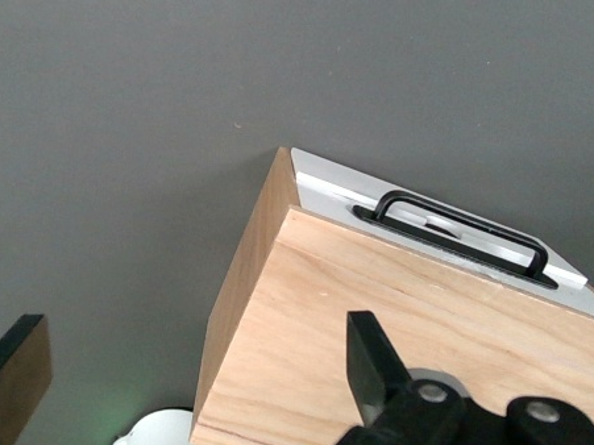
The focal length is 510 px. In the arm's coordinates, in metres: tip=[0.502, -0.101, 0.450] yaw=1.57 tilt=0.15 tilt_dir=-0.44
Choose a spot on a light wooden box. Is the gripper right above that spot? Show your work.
Light wooden box: pixel (426, 345)
Where the gripper would land: (247, 119)
Error right in the image ≈ 0.157 m
Error up in the image ≈ -0.163 m
Image right, in the arm's axes = (cos(yaw), sin(yaw)) = (cos(1.57), sin(1.57)) = (0.001, 1.000)
Image up, in the arm's axes = (-sin(yaw), cos(yaw)) = (-1.000, 0.001)
Move = error right · image right + error up · image up = 0.157 · (0.001, 1.000) + (-0.163) · (-1.000, 0.001) = (0.163, 0.157) m
Target = tip + move = (0.502, -0.101) + (0.163, 0.157) = (0.665, 0.056) m
Length of the move = √(0.163² + 0.157²) = 0.226 m
Lined up (within 0.02 m)? 0.226 ≥ 0.02, so no
